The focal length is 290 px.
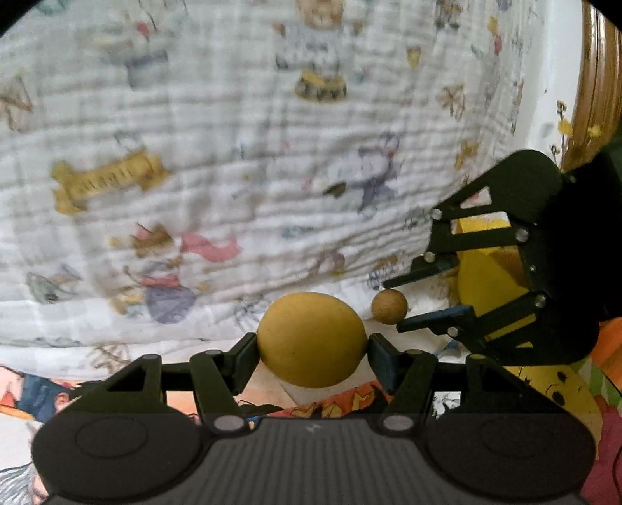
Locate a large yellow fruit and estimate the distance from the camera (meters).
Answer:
(311, 340), 0.134 meters

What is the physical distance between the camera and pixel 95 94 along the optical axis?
0.092m

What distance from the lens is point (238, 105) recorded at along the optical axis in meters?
0.137

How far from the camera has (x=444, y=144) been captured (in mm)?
223

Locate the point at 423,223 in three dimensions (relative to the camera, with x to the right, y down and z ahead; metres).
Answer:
(0.113, -0.047, 0.279)

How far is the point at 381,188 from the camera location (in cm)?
22.1

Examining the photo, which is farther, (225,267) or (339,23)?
(225,267)

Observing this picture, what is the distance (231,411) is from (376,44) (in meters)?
0.212

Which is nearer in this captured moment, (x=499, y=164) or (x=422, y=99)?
(x=499, y=164)

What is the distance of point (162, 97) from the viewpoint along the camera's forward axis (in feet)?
0.373

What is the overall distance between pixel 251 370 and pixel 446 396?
0.599ft

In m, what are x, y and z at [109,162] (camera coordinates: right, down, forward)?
(-0.109, -0.057, 0.116)

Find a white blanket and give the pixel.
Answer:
(241, 128)

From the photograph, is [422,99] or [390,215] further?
[390,215]

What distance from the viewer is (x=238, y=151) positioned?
15.3cm

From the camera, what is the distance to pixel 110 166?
118mm

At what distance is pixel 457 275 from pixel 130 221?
0.361m

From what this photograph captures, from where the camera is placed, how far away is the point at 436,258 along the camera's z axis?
17.4cm

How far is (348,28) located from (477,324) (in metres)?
0.204
